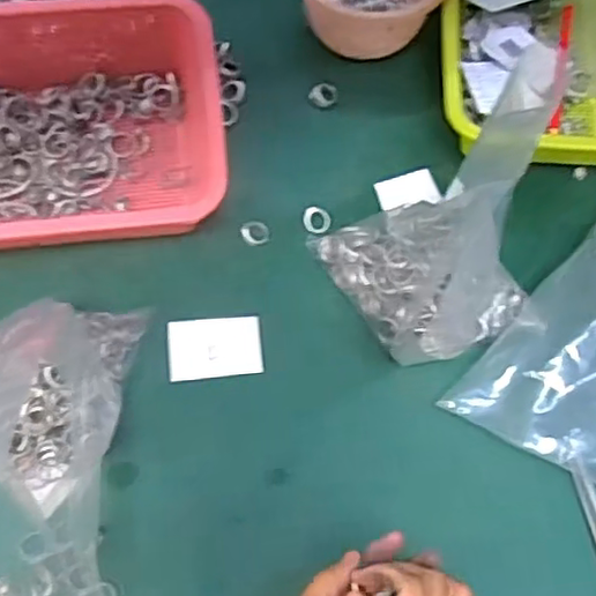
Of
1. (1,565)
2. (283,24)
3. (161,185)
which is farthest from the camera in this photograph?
(283,24)

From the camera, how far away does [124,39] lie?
73.7 centimetres

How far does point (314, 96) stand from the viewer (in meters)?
0.73

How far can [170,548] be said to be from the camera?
0.56 metres

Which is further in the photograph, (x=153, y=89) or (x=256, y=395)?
(x=153, y=89)

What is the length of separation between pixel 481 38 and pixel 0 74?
46.0 centimetres

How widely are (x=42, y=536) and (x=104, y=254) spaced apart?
24.1 cm

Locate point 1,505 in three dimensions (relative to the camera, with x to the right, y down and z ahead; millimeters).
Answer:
(-224, 157, 550)

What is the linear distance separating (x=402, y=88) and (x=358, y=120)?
5.5cm

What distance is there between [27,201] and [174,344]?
187mm

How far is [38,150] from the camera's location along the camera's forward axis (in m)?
0.68

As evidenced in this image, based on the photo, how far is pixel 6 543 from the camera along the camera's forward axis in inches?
21.30

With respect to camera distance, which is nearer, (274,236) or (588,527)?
(588,527)

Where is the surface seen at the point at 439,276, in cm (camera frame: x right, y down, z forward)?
(11.6, -1.6, 60.8)

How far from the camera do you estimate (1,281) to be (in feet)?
2.10

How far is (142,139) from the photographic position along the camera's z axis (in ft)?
2.28

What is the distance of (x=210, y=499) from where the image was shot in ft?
1.89

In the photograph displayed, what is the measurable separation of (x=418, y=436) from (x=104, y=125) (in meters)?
0.40

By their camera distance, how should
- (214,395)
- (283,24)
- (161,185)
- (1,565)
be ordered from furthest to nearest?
(283,24)
(161,185)
(214,395)
(1,565)

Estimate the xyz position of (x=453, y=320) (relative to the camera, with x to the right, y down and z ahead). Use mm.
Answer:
(126, 19, 601)

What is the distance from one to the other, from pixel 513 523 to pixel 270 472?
19.2cm

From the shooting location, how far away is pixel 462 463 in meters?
0.57

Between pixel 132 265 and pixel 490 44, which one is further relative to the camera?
pixel 490 44
